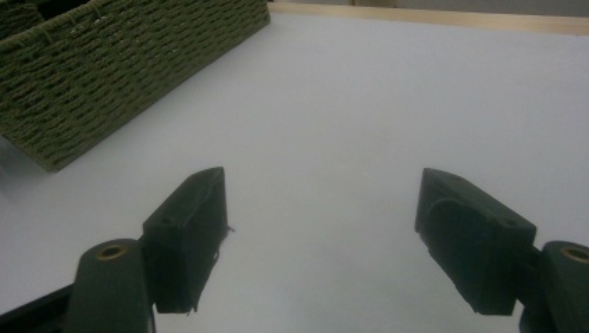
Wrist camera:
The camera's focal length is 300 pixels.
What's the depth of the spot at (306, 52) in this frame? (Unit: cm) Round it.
40 cm
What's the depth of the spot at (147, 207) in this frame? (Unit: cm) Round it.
25 cm
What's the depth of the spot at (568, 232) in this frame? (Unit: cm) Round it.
18 cm
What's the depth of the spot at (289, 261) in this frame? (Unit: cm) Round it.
20 cm
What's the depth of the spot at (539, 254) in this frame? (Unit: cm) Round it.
7 cm
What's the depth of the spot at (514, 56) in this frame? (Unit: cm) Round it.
31 cm
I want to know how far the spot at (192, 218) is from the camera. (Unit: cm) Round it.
7 cm
